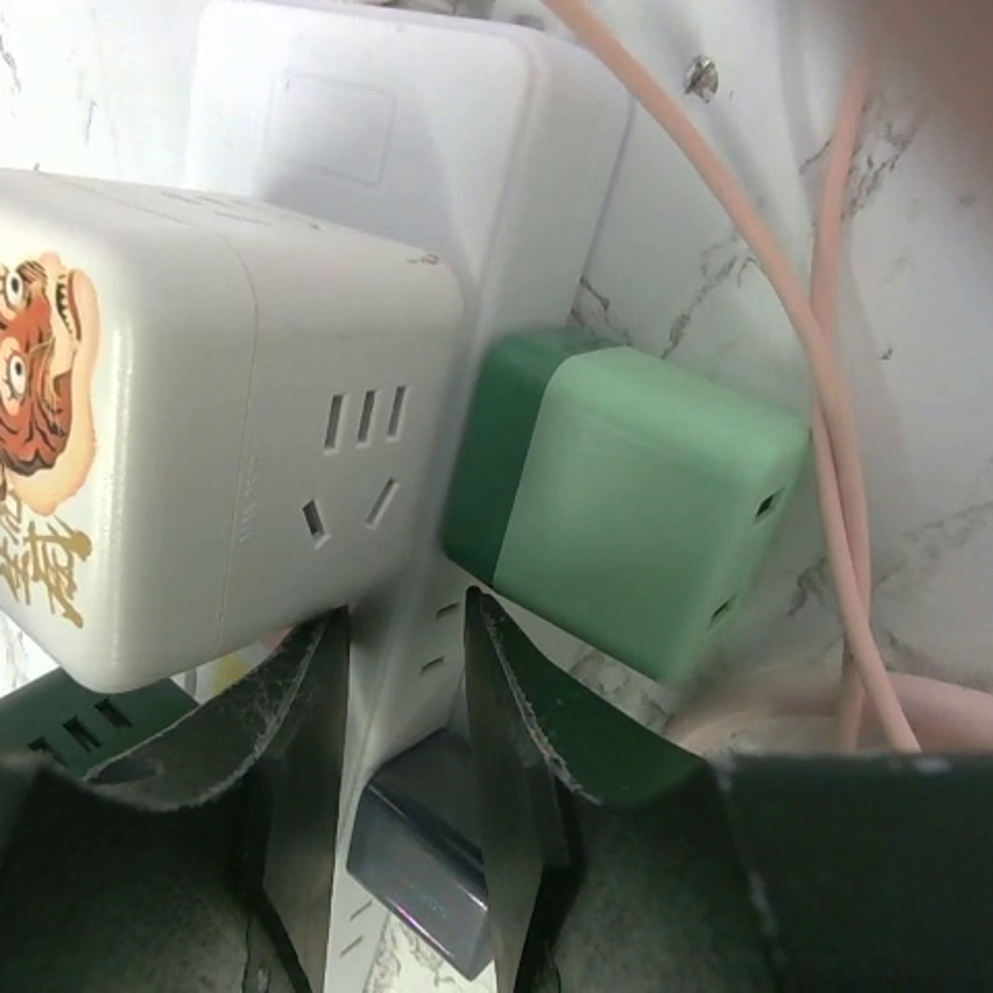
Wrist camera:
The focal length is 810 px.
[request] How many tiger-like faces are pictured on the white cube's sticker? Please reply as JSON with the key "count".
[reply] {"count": 1}
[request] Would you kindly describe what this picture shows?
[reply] A dark two-jawed gripper is reaching towards a white power strip crowded with plugs and adaptors, with pink cables lying on a marble-patterned surface beside it.
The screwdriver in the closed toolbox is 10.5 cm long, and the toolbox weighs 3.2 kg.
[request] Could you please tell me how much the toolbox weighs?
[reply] 3.2 kg
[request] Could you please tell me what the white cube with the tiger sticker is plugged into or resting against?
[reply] A white power strip
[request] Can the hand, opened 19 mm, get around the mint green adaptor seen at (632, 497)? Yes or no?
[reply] No
